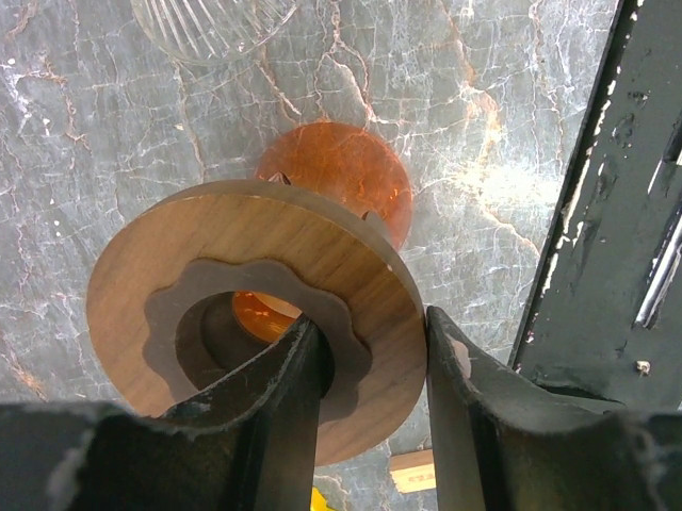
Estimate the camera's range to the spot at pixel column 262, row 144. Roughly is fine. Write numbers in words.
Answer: Twenty-six centimetres.
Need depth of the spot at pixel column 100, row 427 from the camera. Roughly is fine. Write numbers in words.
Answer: Four centimetres.
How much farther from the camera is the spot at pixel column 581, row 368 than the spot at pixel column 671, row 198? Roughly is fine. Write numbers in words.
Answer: Five centimetres.
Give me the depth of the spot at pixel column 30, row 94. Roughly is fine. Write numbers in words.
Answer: Twenty-six centimetres.
